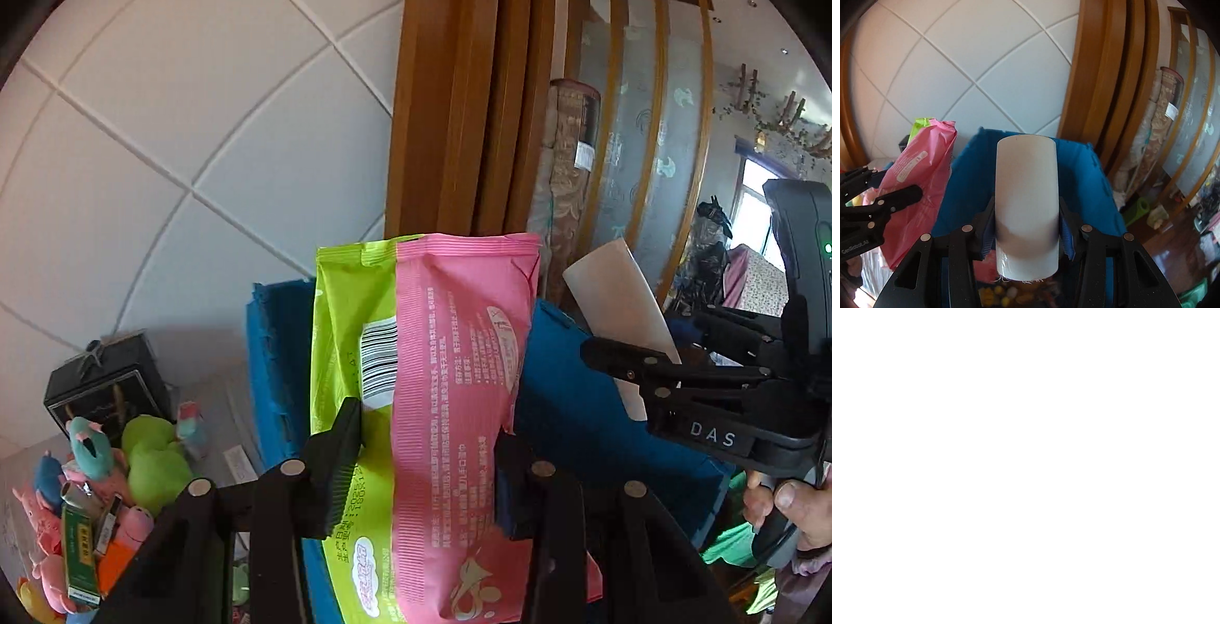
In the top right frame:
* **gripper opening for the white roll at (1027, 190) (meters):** 0.043
